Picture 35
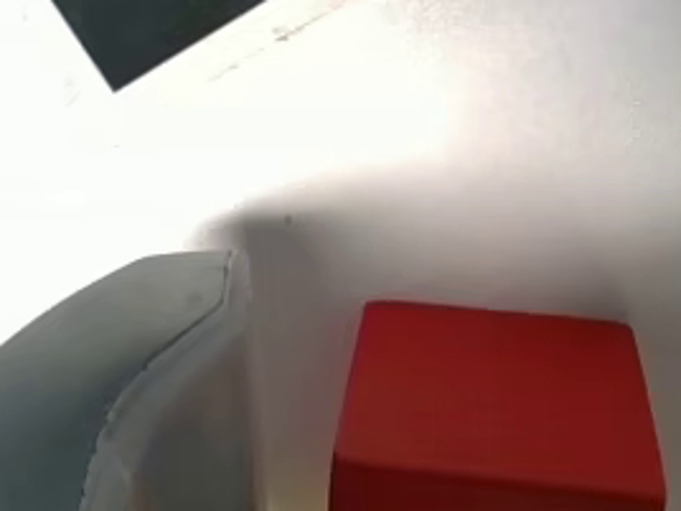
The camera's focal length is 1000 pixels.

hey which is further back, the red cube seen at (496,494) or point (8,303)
That would be point (8,303).
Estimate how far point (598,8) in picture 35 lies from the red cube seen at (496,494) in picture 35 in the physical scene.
Looks like 6.2cm.
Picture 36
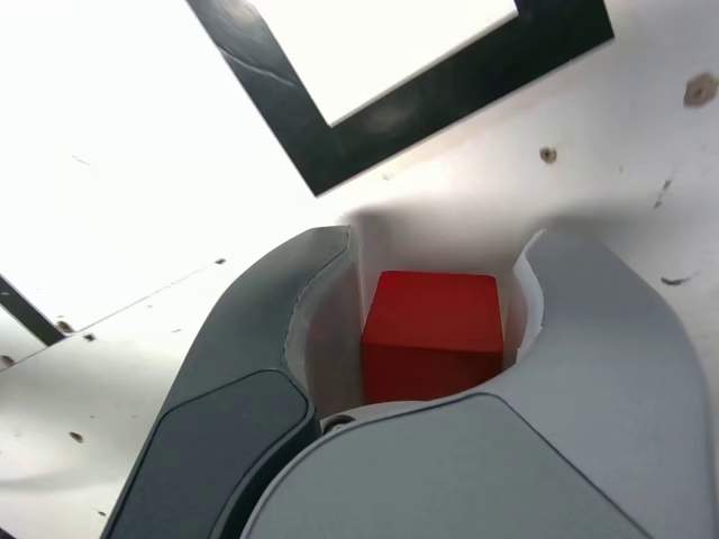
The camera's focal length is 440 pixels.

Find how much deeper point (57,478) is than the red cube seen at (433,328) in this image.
Around 20.3cm deeper.
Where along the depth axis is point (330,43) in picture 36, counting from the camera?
I'd say 12.7cm.
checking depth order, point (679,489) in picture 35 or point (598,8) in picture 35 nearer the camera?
Should be point (598,8) in picture 35.
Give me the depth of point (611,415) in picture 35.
Looks like 12.9cm.
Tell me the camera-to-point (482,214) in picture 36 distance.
The camera is 14.4cm from point (482,214) in picture 36.
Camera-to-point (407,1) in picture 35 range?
13.4cm or so.
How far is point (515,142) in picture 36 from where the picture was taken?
It's 13.0cm away.
